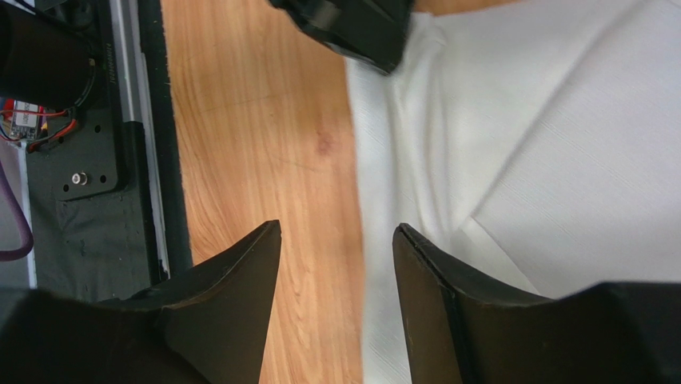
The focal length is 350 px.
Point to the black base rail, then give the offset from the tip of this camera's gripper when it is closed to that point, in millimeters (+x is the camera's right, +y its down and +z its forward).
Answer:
(152,120), offset (-150, -74, 130)

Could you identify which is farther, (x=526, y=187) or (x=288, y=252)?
(x=288, y=252)

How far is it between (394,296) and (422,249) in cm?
11.1

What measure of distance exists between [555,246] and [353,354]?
13.3cm

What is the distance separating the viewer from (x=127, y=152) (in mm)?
272

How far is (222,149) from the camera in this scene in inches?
9.81

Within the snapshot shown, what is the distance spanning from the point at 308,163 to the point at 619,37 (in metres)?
0.184

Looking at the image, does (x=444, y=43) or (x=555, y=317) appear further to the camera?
(x=444, y=43)

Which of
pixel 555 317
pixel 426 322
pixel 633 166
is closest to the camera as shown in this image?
pixel 555 317

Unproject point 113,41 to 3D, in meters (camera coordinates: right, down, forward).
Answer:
(-0.183, -0.122, 0.280)

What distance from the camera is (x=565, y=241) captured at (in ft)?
0.598

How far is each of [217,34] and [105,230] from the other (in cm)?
17.8

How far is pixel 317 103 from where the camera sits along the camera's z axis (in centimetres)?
22.8

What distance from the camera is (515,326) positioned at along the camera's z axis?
4.7 cm

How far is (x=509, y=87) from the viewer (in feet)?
0.630

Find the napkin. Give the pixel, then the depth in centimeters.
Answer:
(551, 136), 18.5 centimeters

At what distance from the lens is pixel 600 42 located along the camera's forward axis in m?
0.180

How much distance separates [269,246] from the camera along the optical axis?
0.129 metres

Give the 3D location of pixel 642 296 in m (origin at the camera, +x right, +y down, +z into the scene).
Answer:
(0.030, 0.010, 0.033)
